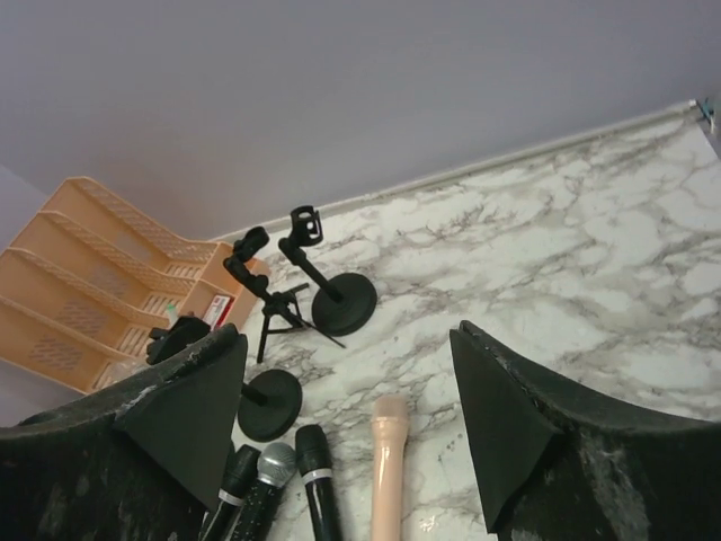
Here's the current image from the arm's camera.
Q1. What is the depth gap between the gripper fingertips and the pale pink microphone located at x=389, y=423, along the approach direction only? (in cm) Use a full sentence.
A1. Depth-wise, along the approach, the pale pink microphone lies in front of the fingers by 12.6 cm.

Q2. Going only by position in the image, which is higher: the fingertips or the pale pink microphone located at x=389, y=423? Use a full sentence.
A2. The fingertips are higher in the image.

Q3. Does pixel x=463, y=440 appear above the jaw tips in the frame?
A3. No.

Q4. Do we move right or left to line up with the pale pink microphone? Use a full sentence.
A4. To bring the tool in line with the pale pink microphone, nudge it right.

